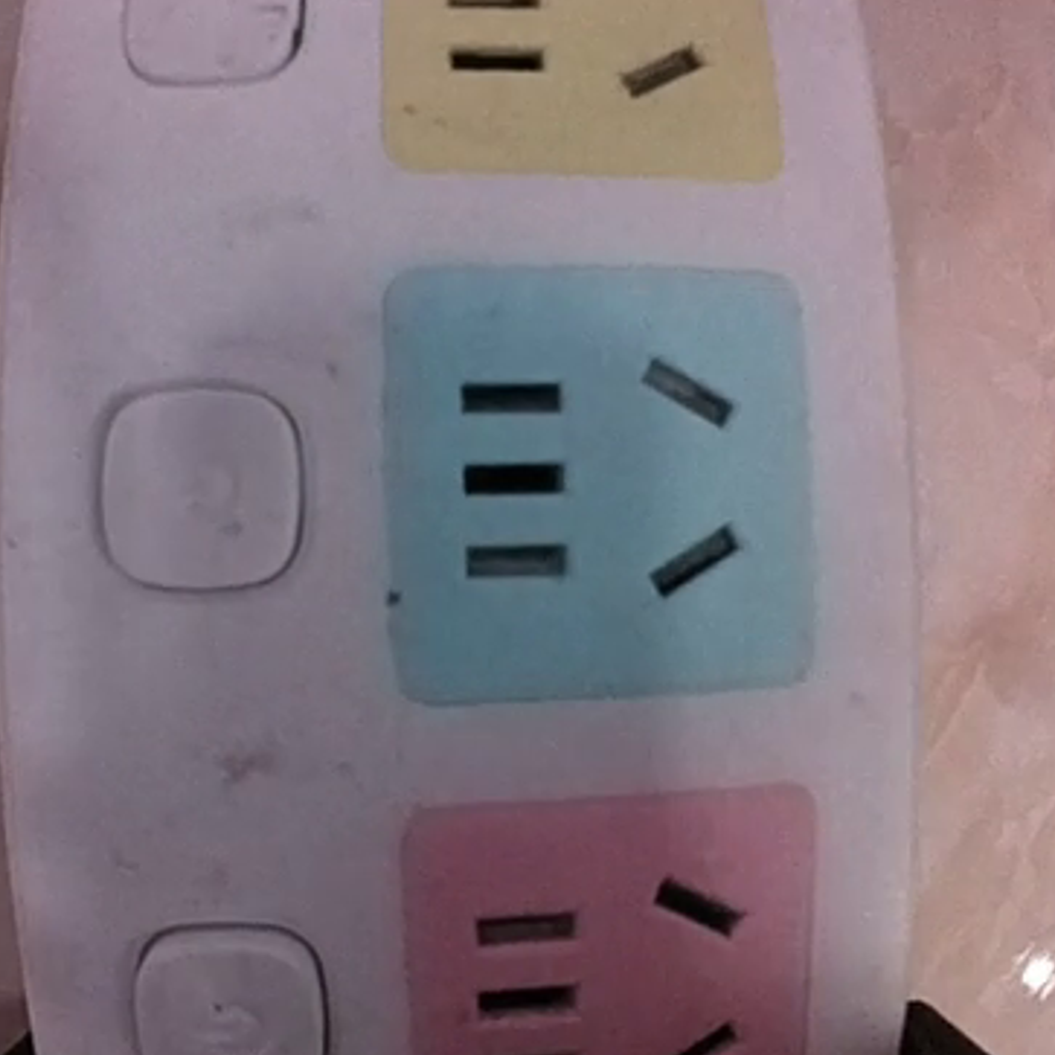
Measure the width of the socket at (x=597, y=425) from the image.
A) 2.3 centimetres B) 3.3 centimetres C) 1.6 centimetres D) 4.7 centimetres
B
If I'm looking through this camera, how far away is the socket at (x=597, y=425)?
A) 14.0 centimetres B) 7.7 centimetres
B
